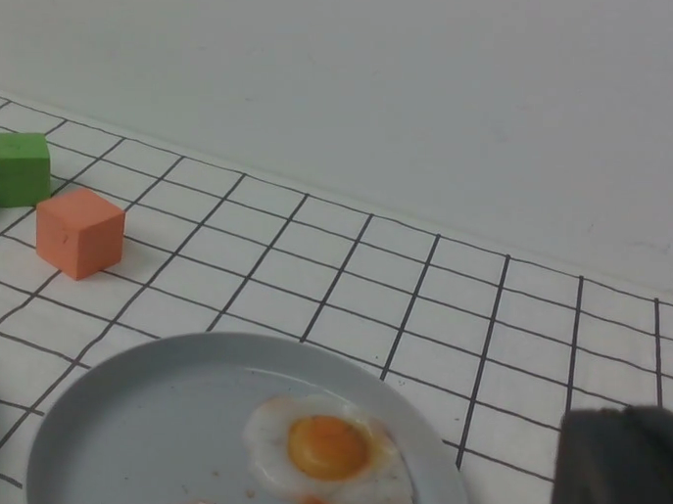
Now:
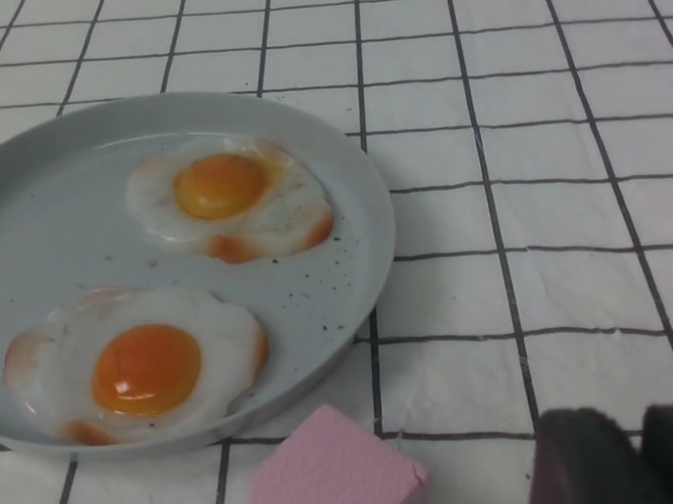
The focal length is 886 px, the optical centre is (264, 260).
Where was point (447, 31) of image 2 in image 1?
[562, 381]
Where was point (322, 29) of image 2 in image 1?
[455, 333]
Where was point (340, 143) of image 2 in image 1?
[438, 449]
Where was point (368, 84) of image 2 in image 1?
[480, 402]
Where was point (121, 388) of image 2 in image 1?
out of view
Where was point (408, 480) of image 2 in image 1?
out of view
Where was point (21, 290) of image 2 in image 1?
[137, 472]
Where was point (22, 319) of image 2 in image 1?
[129, 500]
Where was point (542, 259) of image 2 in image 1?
out of view
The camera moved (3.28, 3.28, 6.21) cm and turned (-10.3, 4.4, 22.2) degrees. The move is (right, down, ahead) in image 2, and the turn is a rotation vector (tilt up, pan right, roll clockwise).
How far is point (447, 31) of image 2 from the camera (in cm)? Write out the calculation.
Same point in image 1: (562, 381)
Lens distortion: small
With the camera's turn undone = (562, 381) rotated by (10.3, -4.4, -22.2) degrees = (483, 118)
Parallax in y = 118 − 31 = 87 px
Pixels from centre = 118 − 260 = -142 px
Depth = (focal length × move down − pixels from centre × move ahead) ÷ parallax = (886 × 3.28 − (-142) × 6.21) ÷ 87 = (2906.08 − (-881.82)) ÷ 87 = 3787.9 ÷ 87 = 43.5 cm
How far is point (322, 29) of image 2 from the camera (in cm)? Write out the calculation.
Same point in image 1: (455, 333)
Lens distortion: small
With the camera's turn undone = (455, 333) rotated by (10.3, -4.4, -22.2) degrees = (370, 113)
Parallax in y = 113 − 29 = 84 px
Pixels from centre = 113 − 260 = -147 px
Depth = (focal length × move down − pixels from centre × move ahead) ÷ parallax = (886 × 3.28 − (-147) × 6.21) ÷ 84 = (2906.08 − (-912.87)) ÷ 84 = 3818.95 ÷ 84 = 45.5 cm
